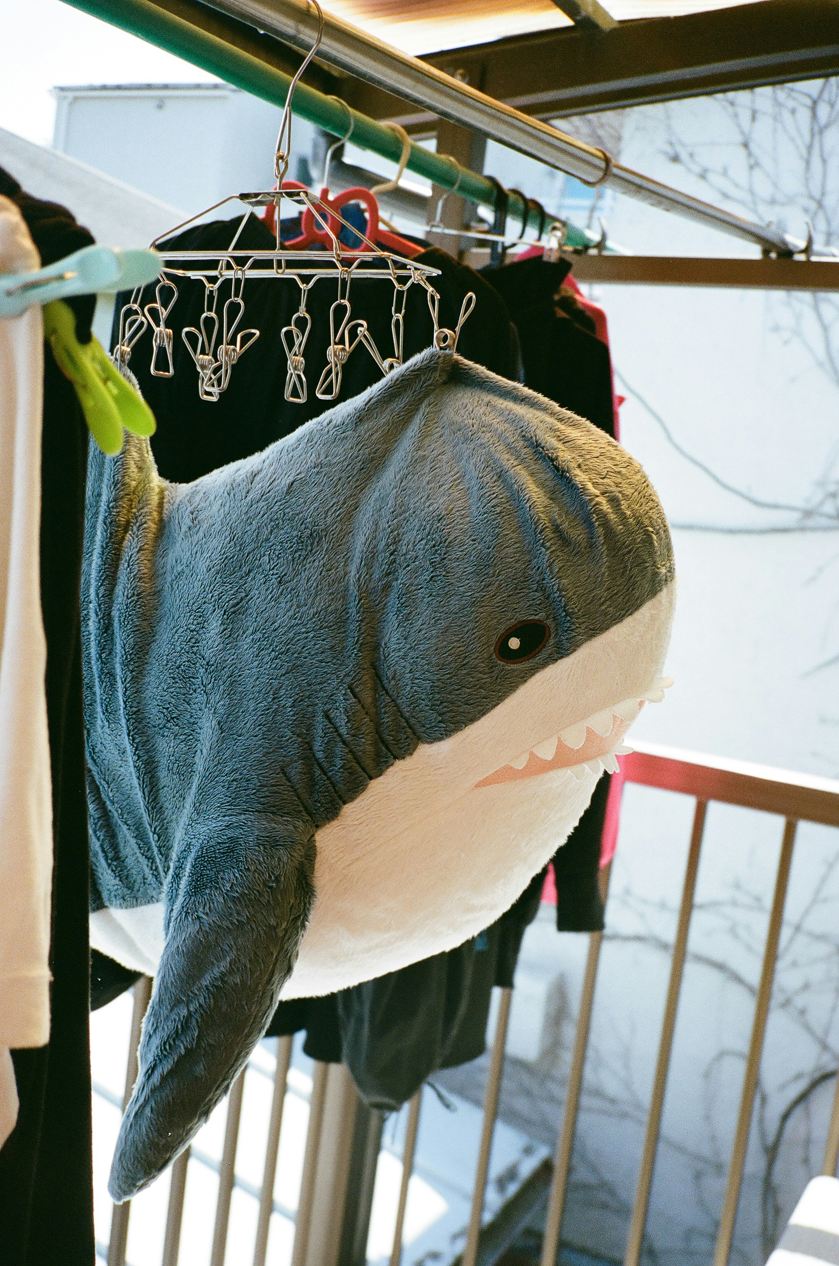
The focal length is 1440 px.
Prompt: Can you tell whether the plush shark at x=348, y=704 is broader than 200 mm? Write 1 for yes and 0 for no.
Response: 1

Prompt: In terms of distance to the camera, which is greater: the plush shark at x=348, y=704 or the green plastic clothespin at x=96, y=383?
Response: The plush shark is the more distant one.

